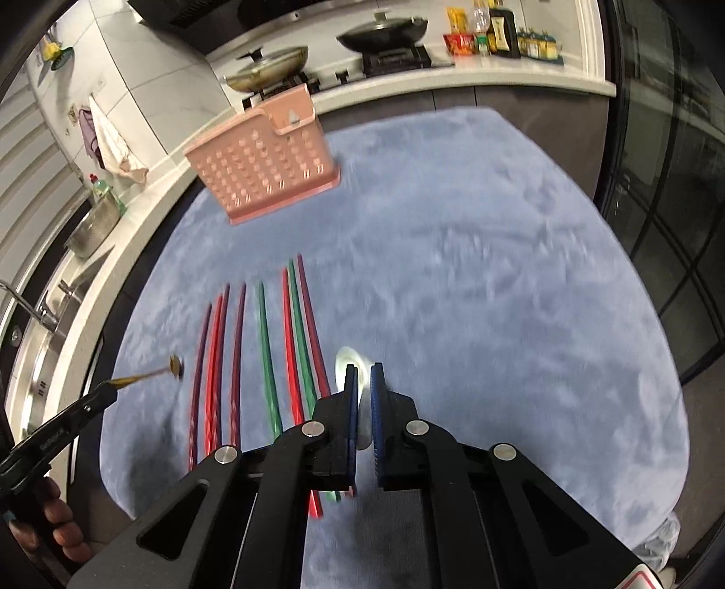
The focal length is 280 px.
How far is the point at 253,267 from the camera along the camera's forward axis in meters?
0.315

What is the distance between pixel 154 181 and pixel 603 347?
1.155m

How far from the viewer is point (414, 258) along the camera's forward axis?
252 mm

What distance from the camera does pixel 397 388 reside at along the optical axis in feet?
0.627

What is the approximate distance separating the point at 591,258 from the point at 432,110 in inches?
24.88

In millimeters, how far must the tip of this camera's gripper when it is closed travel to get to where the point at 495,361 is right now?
104

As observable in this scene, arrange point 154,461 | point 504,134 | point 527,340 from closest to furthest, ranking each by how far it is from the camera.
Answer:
point 527,340
point 154,461
point 504,134

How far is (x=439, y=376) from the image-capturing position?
0.186 meters

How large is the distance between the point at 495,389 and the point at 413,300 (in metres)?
0.098

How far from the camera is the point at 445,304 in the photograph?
217 mm

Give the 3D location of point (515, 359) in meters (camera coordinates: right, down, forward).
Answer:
(0.106, 0.039, 0.175)

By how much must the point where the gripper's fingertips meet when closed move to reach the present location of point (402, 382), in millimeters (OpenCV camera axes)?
(25, 18, 63)

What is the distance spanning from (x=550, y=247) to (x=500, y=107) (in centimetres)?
64.4

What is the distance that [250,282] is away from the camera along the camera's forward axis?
0.300 m

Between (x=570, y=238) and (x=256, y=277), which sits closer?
(x=570, y=238)

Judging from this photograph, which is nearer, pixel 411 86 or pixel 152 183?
pixel 411 86

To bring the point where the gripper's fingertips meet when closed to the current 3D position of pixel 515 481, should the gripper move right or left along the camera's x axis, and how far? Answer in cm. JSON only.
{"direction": "right", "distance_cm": 3.4}

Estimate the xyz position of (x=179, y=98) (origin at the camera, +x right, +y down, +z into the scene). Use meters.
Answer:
(-0.685, -0.764, 0.648)

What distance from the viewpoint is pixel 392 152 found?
383 millimetres

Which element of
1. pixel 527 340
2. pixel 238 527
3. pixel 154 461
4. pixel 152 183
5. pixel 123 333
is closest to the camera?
pixel 238 527

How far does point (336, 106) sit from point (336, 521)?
79.9cm

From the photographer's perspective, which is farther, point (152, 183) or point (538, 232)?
point (152, 183)

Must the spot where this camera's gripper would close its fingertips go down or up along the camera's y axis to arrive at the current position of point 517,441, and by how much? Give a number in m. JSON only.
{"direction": "down", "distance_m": 0.051}

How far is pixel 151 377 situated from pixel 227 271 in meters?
0.173

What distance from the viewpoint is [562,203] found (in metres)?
0.240

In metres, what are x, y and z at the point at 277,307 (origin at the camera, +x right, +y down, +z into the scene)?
(-0.084, 0.003, 0.266)

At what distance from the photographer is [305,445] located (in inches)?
2.59
